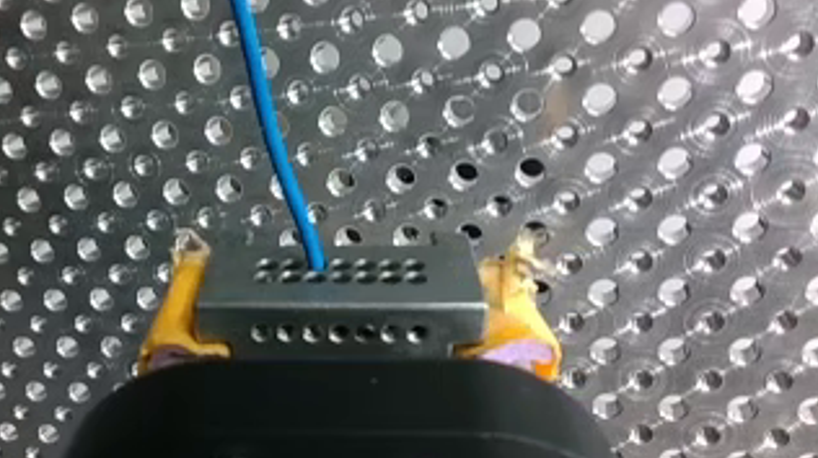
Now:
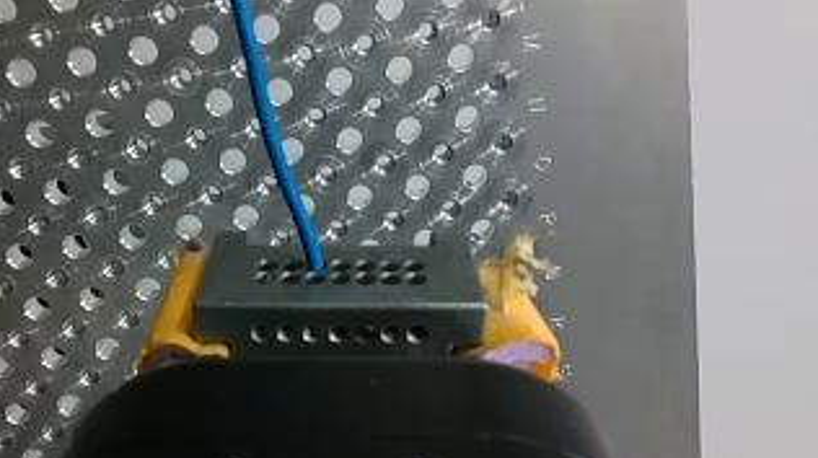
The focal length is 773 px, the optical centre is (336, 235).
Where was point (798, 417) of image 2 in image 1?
out of view
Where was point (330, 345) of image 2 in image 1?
moved
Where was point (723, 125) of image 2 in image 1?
out of view
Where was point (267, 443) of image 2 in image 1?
on the gripper
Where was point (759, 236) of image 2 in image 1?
out of view
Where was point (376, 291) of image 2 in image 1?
moved
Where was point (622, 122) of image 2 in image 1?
out of view
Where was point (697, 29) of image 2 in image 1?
out of view
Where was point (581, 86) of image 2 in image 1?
out of view
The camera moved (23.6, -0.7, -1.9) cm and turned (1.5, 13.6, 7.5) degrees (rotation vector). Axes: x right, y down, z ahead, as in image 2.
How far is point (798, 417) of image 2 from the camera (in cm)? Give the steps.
Match in image 1: out of view, so can't triangulate
Depth ≈ 30.4 cm
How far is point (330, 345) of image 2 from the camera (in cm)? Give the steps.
Match in image 1: it moved, so can't triangulate
Depth ≈ 11.5 cm
